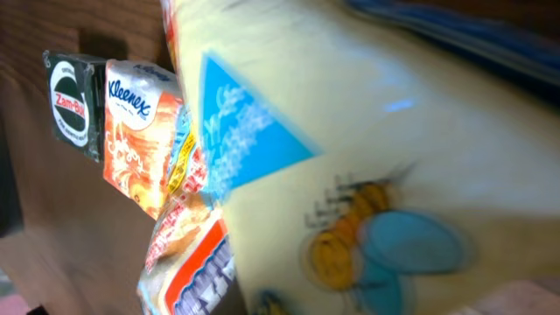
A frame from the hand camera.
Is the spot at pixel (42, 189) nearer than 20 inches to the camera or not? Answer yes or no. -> Yes.
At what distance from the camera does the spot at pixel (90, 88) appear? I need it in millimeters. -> ~165 millimeters.
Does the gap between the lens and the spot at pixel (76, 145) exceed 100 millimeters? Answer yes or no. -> Yes.
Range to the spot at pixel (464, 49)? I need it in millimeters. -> ~79 millimeters.
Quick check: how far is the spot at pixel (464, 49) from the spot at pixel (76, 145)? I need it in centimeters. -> ~22.7 centimeters.
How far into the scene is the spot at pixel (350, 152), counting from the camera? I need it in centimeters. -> ~7.3 centimeters.
